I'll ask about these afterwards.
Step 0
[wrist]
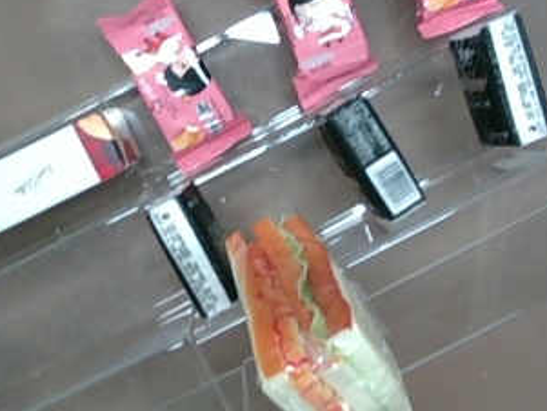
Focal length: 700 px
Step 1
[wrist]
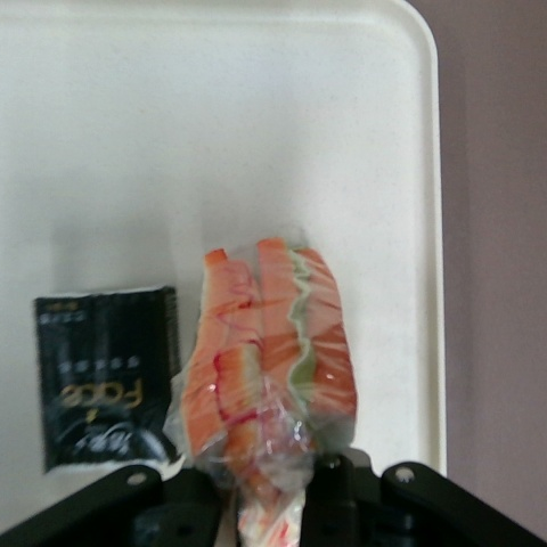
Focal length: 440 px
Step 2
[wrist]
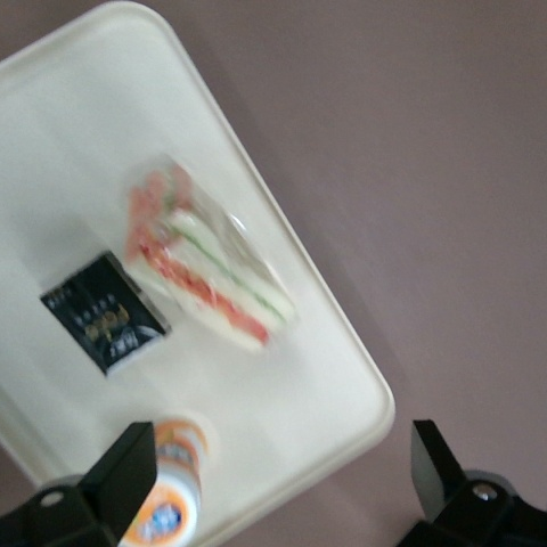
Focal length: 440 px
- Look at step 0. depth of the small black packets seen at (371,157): 40cm.
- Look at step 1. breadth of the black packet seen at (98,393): 5cm.
